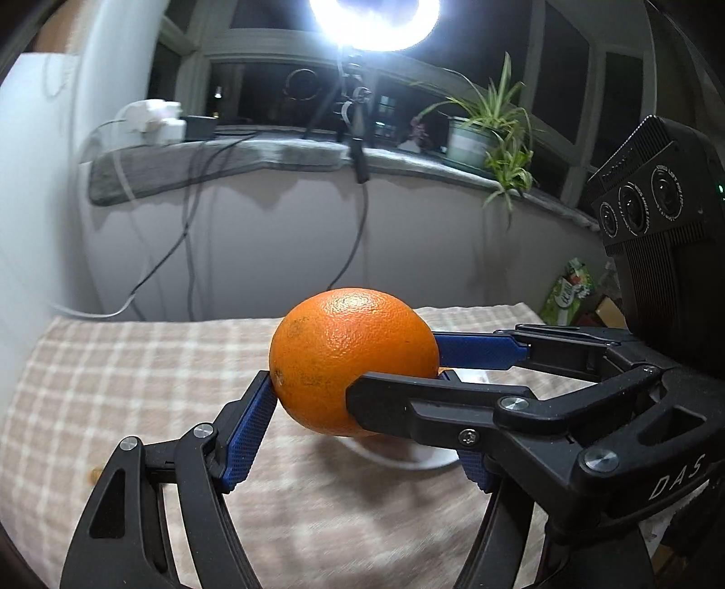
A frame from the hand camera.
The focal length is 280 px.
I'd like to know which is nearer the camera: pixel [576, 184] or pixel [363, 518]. Pixel [363, 518]
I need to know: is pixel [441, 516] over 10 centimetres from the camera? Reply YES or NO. YES
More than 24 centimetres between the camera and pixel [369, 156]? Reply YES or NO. YES
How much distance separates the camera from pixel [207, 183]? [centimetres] 34 centimetres
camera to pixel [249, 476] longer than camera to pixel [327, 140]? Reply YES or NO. NO
